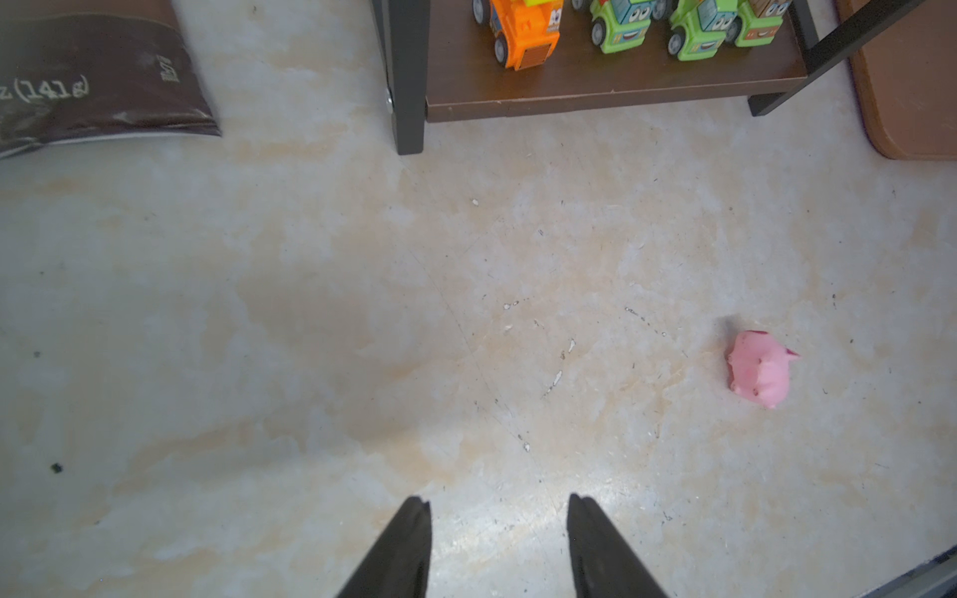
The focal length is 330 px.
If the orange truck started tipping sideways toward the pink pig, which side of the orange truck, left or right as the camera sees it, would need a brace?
right
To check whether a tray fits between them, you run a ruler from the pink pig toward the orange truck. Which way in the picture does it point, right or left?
left
